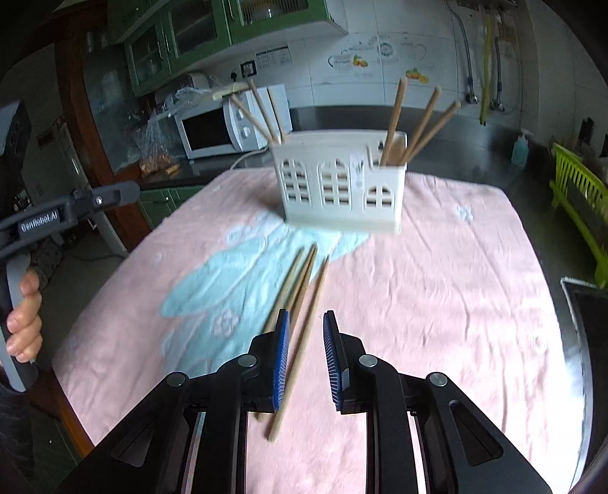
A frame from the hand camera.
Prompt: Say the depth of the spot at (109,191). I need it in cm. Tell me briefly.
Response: Maybe 12.5 cm.

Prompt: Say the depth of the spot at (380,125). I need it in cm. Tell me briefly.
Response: Maybe 87.9 cm.

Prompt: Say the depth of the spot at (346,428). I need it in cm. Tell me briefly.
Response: Maybe 16.5 cm.

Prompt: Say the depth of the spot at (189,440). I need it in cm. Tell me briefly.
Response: Maybe 5.0 cm.

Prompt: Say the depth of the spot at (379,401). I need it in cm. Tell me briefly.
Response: Maybe 5.8 cm.

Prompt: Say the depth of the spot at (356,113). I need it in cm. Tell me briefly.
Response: Maybe 88.0 cm.

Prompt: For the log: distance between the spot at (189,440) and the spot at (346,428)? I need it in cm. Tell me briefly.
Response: It comes to 16.5 cm.

